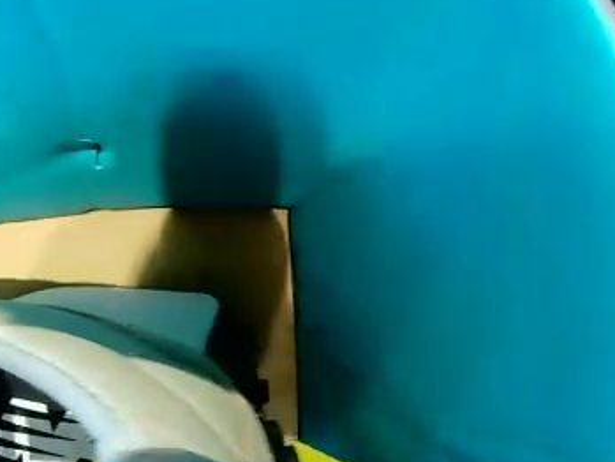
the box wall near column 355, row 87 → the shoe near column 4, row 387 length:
0.125 metres
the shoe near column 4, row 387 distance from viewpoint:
0.076 metres
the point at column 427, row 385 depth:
0.069 metres
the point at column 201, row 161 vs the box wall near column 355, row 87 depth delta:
0.031 metres
